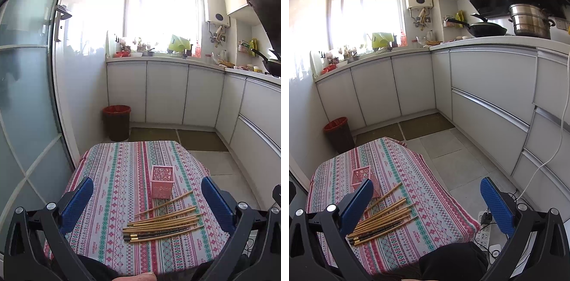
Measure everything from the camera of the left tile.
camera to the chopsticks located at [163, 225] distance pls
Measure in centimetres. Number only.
35.5
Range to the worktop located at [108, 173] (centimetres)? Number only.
56.3
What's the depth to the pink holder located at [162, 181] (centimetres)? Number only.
39.0
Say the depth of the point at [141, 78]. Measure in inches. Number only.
47.3
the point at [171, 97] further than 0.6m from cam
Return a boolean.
True
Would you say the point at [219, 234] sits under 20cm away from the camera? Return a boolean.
False
